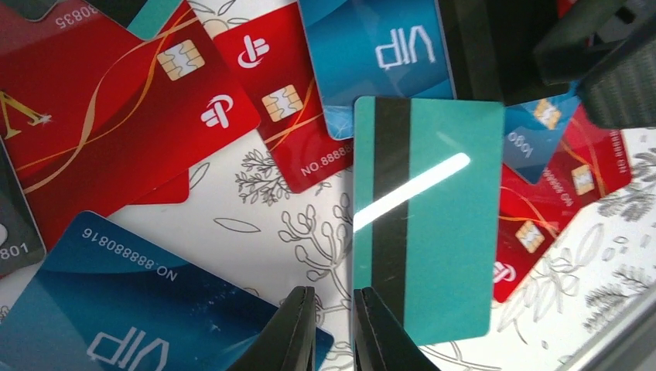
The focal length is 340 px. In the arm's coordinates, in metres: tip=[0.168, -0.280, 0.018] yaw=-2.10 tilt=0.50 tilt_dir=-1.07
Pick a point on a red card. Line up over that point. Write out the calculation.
Red card: at (263, 46)
Going straight down, the gripper lands at: (323, 289)
Error right in the picture ≈ -0.018 m
Error up in the picture ≈ 0.076 m
Picture right, in the arm's axes = (cos(yaw), sin(yaw)) = (cos(-2.10), sin(-2.10)) = (-0.505, -0.863)
Picture up, in the arm's axes = (-sin(yaw), cos(yaw)) = (0.863, -0.505)
Move = error right · picture right + error up · picture up = -0.018 · (-0.505, -0.863) + 0.076 · (0.863, -0.505) = (0.075, -0.023) m
Target = tip + move = (0.168, -0.280) + (0.075, -0.023) = (0.243, -0.303) m
Distance to move = √(0.075² + (-0.023)²) = 0.078 m
Lined up to begin with (within 0.02 m)? 0.078 ≥ 0.02, so no
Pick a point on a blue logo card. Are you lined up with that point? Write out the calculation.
Blue logo card: at (538, 119)
Going straight down, the gripper lands at: (323, 289)
Error right in the picture ≈ 0.084 m
Error up in the picture ≈ 0.057 m
Picture right, in the arm's axes = (cos(yaw), sin(yaw)) = (cos(-2.10), sin(-2.10)) = (-0.505, -0.863)
Picture up, in the arm's axes = (-sin(yaw), cos(yaw)) = (0.863, -0.505)
Move = error right · picture right + error up · picture up = 0.084 · (-0.505, -0.863) + 0.057 · (0.863, -0.505) = (0.007, -0.101) m
Target = tip + move = (0.168, -0.280) + (0.007, -0.101) = (0.175, -0.381) m
Distance to move = √(0.007² + (-0.101)²) = 0.101 m
Lined up (within 0.02 m)? 0.101 ≥ 0.02, so no
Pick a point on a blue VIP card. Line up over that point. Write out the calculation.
Blue VIP card: at (374, 38)
Going straight down, the gripper lands at: (323, 289)
Error right in the picture ≈ 0.017 m
Error up in the picture ≈ 0.080 m
Picture right, in the arm's axes = (cos(yaw), sin(yaw)) = (cos(-2.10), sin(-2.10)) = (-0.505, -0.863)
Picture up, in the arm's axes = (-sin(yaw), cos(yaw)) = (0.863, -0.505)
Move = error right · picture right + error up · picture up = 0.017 · (-0.505, -0.863) + 0.080 · (0.863, -0.505) = (0.060, -0.055) m
Target = tip + move = (0.168, -0.280) + (0.060, -0.055) = (0.228, -0.335) m
Distance to move = √(0.060² + (-0.055)²) = 0.081 m
Lined up to begin with (within 0.02 m)? 0.081 ≥ 0.02, so no
